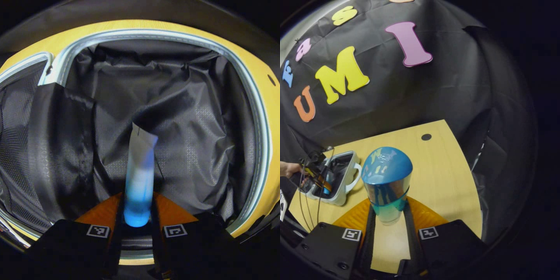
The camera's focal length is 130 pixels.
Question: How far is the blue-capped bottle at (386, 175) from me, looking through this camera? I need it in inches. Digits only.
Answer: 2.9

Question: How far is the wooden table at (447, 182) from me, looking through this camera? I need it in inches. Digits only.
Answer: 17.3

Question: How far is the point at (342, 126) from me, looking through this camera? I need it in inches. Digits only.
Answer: 29.9

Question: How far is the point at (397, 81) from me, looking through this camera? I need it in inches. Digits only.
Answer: 24.7

